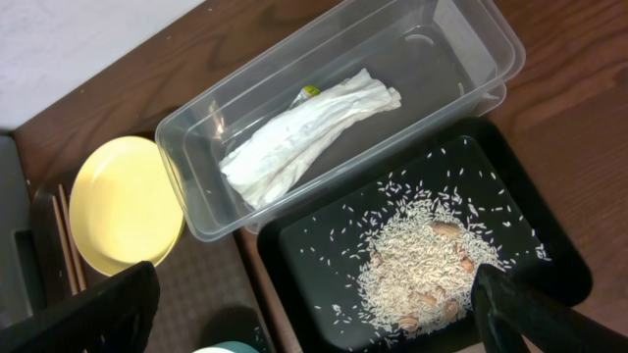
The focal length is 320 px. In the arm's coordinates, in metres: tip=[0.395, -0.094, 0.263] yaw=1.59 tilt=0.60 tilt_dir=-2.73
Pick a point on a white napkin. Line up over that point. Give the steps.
White napkin: at (269, 162)
Where the gripper would land: (374, 236)
Error right in the picture ~ -0.108 m
Error up in the picture ~ 0.080 m
Picture right, in the arm's axes = (cos(yaw), sin(yaw)) = (cos(1.59), sin(1.59)) = (-0.019, 1.000)
Picture up, in the arm's axes = (-sin(yaw), cos(yaw)) = (-1.000, -0.019)
Move = error right * picture right + error up * picture up = -0.108 * (-0.019, 1.000) + 0.080 * (-1.000, -0.019) = (-0.078, -0.110) m
Goal = tip + move = (0.395, -0.094) + (-0.078, -0.110) = (0.317, -0.204) m
Length of the move = sqrt((-0.078)**2 + (-0.110)**2) = 0.135 m
Lined up already (within 0.02 m)? 0.135 >= 0.02, so no
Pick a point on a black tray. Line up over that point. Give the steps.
Black tray: at (310, 280)
Where the gripper would land: (374, 236)
Error right in the picture ~ -0.073 m
Error up in the picture ~ -0.053 m
Picture right, in the arm's axes = (cos(yaw), sin(yaw)) = (cos(1.59), sin(1.59)) = (-0.019, 1.000)
Picture up, in the arm's axes = (-sin(yaw), cos(yaw)) = (-1.000, -0.019)
Move = error right * picture right + error up * picture up = -0.073 * (-0.019, 1.000) + (-0.053) * (-1.000, -0.019) = (0.054, -0.072) m
Goal = tip + move = (0.395, -0.094) + (0.054, -0.072) = (0.449, -0.166) m
Length of the move = sqrt(0.054**2 + (-0.072)**2) = 0.090 m
Lined up already (within 0.02 m)? 0.090 >= 0.02, so no
